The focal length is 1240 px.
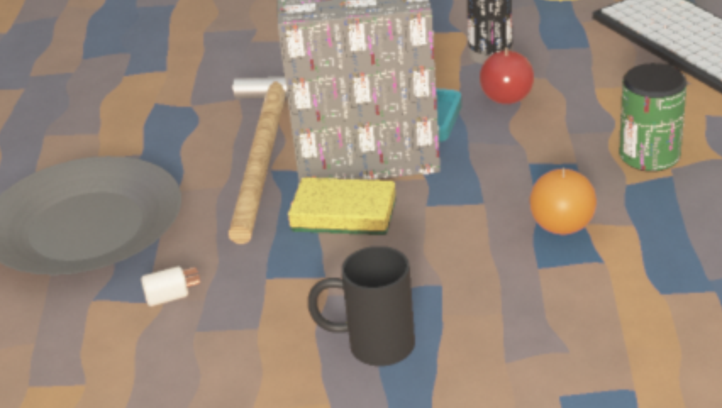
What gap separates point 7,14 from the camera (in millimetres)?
1882

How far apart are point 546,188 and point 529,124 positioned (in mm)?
229

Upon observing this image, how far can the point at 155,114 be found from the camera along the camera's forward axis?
1.63 metres

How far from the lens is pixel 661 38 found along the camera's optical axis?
1.66 m

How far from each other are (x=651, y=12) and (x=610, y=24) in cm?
6.2

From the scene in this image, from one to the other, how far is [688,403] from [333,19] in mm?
551

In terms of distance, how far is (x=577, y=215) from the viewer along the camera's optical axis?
51.98 inches

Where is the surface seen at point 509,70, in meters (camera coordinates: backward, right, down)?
(-1.539, 0.185, -0.167)

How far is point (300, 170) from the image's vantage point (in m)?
1.46

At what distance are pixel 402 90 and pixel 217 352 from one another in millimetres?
365

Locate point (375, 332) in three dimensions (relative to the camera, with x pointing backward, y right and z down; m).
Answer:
(-1.193, 0.014, 0.123)

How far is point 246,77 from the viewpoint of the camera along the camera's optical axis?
1686mm

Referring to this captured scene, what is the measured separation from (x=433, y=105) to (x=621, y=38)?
1.351 ft

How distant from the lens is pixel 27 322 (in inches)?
51.91

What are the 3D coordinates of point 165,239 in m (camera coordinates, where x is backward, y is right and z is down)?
(-1.412, -0.217, 0.040)

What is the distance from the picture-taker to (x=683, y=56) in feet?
5.29

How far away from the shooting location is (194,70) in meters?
1.71
